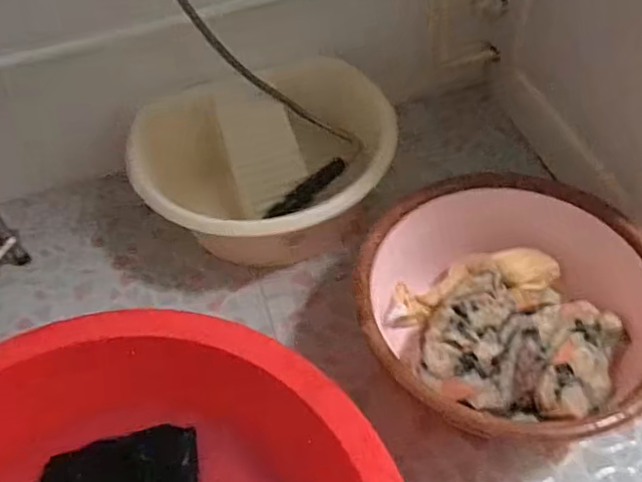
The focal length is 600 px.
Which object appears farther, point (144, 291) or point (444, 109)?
point (444, 109)

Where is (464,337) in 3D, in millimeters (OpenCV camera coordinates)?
(198, 133, 833)

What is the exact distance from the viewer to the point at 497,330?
85.2 cm

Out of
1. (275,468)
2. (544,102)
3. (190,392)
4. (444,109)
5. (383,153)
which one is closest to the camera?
(275,468)

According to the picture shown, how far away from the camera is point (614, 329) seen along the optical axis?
80.5cm

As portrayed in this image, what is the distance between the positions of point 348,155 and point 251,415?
0.516m

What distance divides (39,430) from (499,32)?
3.246 ft

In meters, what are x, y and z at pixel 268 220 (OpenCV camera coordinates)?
(-0.083, -0.032, 0.949)

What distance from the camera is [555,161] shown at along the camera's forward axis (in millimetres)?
1073

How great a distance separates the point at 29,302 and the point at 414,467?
67.0 cm

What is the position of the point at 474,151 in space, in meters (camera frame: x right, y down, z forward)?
(0.298, -0.174, 1.169)

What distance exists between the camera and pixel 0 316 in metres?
0.979

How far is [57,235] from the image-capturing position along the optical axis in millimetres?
1074

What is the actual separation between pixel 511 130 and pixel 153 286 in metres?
0.715

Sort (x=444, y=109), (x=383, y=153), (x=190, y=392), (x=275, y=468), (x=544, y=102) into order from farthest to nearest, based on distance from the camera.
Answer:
(x=444, y=109) → (x=544, y=102) → (x=383, y=153) → (x=190, y=392) → (x=275, y=468)

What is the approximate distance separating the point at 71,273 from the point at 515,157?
0.832 metres

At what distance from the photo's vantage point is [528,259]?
0.900 metres

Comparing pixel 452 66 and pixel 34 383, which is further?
pixel 452 66

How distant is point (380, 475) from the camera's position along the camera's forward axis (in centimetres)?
62.7

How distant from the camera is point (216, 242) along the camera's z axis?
3.386 feet

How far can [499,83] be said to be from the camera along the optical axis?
1125 millimetres

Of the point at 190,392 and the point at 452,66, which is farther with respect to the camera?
the point at 452,66

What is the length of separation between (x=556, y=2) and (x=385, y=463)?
767 millimetres
